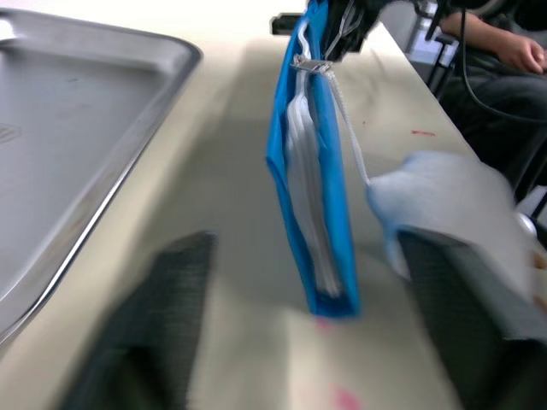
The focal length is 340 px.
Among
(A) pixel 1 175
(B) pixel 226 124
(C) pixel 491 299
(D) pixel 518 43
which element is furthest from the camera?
(D) pixel 518 43

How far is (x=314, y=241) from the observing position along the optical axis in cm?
11.6

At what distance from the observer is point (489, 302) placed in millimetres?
62

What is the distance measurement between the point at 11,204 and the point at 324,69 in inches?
6.54

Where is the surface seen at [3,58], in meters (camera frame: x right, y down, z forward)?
(-0.245, -0.134, 0.302)

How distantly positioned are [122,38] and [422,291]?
0.33m

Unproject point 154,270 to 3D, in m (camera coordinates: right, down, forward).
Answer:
(-0.027, 0.015, 0.076)

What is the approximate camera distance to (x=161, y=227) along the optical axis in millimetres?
167

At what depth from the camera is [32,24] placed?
302 millimetres

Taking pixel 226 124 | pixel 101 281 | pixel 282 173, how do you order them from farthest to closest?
1. pixel 226 124
2. pixel 101 281
3. pixel 282 173

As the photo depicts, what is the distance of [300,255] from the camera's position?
0.12 meters

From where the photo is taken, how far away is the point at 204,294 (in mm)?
88

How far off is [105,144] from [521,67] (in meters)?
1.11

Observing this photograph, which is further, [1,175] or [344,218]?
[1,175]

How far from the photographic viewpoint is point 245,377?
0.396 ft

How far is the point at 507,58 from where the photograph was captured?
93.6 cm

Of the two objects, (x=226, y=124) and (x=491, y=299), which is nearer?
(x=491, y=299)

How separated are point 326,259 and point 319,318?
37 mm

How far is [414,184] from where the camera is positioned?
5.40 inches

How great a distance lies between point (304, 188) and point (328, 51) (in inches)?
5.33

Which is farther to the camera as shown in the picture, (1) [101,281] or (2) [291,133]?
(1) [101,281]

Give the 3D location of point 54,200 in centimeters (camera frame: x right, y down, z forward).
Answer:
(-11.5, -0.3, 17.4)

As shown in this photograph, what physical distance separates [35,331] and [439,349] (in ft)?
0.44
